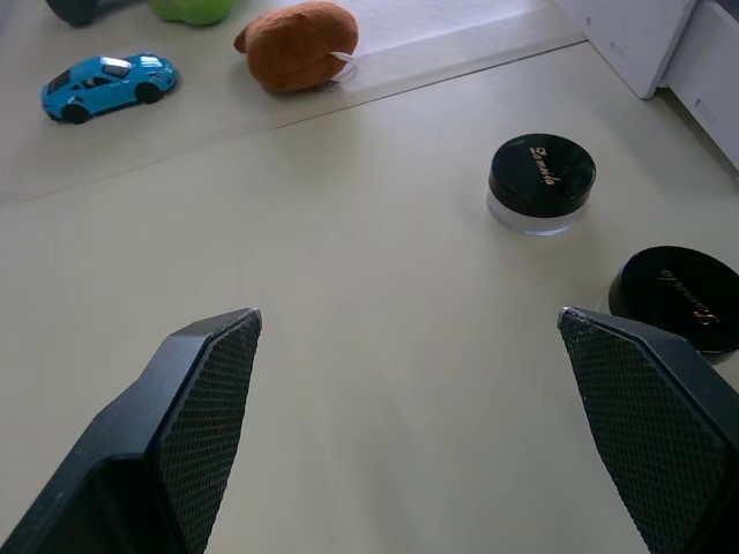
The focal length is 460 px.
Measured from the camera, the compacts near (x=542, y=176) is 23 cm away.
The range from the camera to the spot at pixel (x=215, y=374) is 7 cm.
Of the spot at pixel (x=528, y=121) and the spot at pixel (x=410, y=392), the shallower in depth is the spot at pixel (x=410, y=392).
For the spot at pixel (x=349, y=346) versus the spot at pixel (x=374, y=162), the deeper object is the spot at pixel (x=374, y=162).
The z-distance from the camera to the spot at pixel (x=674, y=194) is 24 cm.
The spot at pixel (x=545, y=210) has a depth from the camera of 23 cm.
